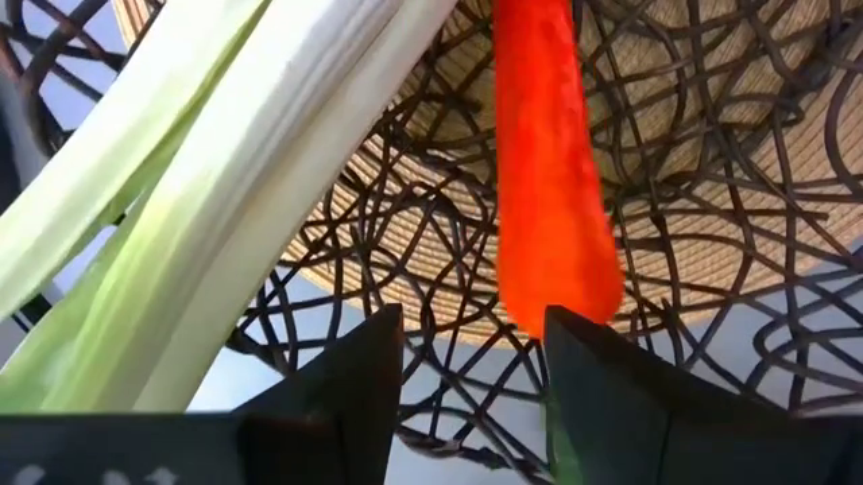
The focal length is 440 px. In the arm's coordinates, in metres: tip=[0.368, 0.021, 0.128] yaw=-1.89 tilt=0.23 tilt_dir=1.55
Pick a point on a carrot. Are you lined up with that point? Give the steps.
Carrot: at (546, 177)
Where the gripper would land: (493, 252)
Offset right in the image ≈ 0.016 m
Offset up in the image ≈ 0.026 m
Image right, in the arm's axes = (cos(yaw), sin(yaw)) = (cos(-1.89), sin(-1.89)) = (-0.314, -0.949)
Image up, in the arm's axes = (-sin(yaw), cos(yaw)) = (0.949, -0.314)
Move = offset right · image right + offset up · image up = 0.016 · (-0.314, -0.949) + 0.026 · (0.949, -0.314) = (0.020, -0.023) m
Goal = tip + move = (0.368, 0.021) + (0.020, -0.023) = (0.388, -0.002) m
Length of the move = √(0.020² + (-0.023)²) = 0.030 m
Lined up (within 0.02 m)? 0.030 ≥ 0.02, so no
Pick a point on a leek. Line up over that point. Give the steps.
Leek: at (204, 217)
Where the gripper would land: (493, 252)
Offset right in the image ≈ -0.063 m
Offset up in the image ≈ 0.028 m
Image right, in the arm's axes = (cos(yaw), sin(yaw)) = (cos(-1.89), sin(-1.89)) = (-0.314, -0.949)
Image up, in the arm's axes = (-sin(yaw), cos(yaw)) = (0.949, -0.314)
Move = offset right · image right + offset up · image up = -0.063 · (-0.314, -0.949) + 0.028 · (0.949, -0.314) = (0.046, 0.051) m
Goal = tip + move = (0.368, 0.021) + (0.046, 0.051) = (0.414, 0.072) m
Length of the move = √(0.046² + 0.051²) = 0.069 m
Lined up before the move (within 0.02 m)? 0.069 ≥ 0.02, so no
